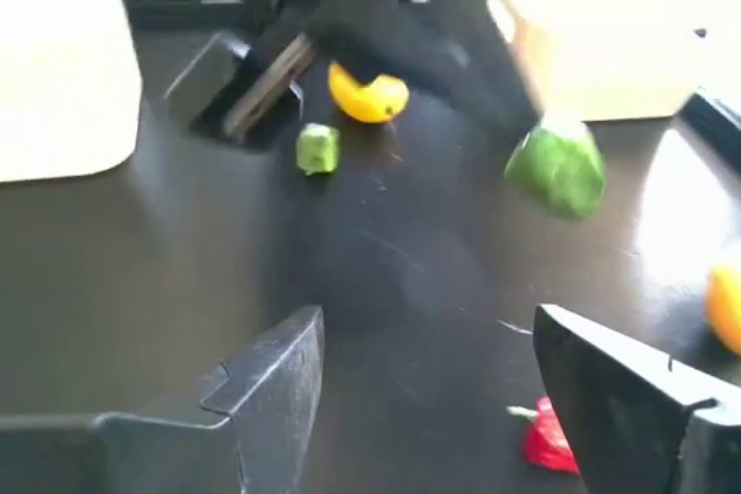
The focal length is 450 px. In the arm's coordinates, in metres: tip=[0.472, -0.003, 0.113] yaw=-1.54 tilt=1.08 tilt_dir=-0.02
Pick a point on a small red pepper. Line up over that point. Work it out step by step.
Small red pepper: pixel (546, 446)
Spot straight below the gripper: (395, 458)
Offset right in the picture ≈ 0.063 m
Offset up in the picture ≈ 0.002 m
Picture right, in the arm's axes = (cos(yaw), sin(yaw)) = (cos(-1.54), sin(-1.54)) = (0.031, -1.000)
Picture up, in the arm's axes = (-sin(yaw), cos(yaw)) = (1.000, 0.031)
Move = offset right × picture right + offset up × picture up = 0.063 × (0.031, -1.000) + 0.002 × (1.000, 0.031) = (0.004, -0.063) m
Goal = tip + move = (0.472, -0.003) + (0.004, -0.063) = (0.476, -0.066) m
Length of the move = √(0.004² + (-0.063)²) = 0.063 m
Already lined up (within 0.02 m)? 0.063 ≥ 0.02, so no
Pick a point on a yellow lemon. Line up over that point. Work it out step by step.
Yellow lemon: pixel (373, 103)
Spot straight below the gripper: (395, 458)
Offset right in the picture ≈ -0.021 m
Offset up in the picture ≈ 0.229 m
Picture right, in the arm's axes = (cos(yaw), sin(yaw)) = (cos(-1.54), sin(-1.54)) = (0.031, -1.000)
Picture up, in the arm's axes = (-sin(yaw), cos(yaw)) = (1.000, 0.031)
Move = offset right × picture right + offset up × picture up = -0.021 × (0.031, -1.000) + 0.229 × (1.000, 0.031) = (0.228, 0.028) m
Goal = tip + move = (0.472, -0.003) + (0.228, 0.028) = (0.700, 0.025) m
Length of the move = √(0.228² + 0.028²) = 0.230 m
Already lined up (within 0.02 m)? 0.230 ≥ 0.02, so no
